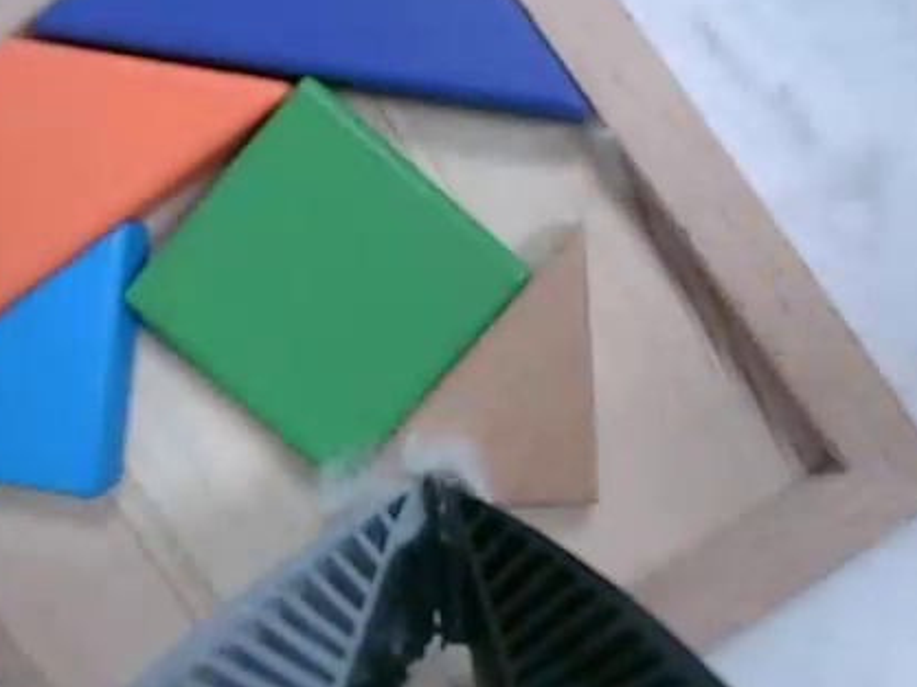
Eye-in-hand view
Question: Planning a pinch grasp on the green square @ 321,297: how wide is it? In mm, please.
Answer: approx. 35 mm

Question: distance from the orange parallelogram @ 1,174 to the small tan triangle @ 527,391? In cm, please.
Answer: approx. 6.7 cm

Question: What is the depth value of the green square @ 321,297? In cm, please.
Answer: approx. 11.7 cm

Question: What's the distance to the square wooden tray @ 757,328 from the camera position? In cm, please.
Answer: approx. 11.8 cm

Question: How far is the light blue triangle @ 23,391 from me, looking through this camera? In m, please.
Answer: approx. 0.119 m

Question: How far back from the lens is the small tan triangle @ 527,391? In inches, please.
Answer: approx. 4.8 in

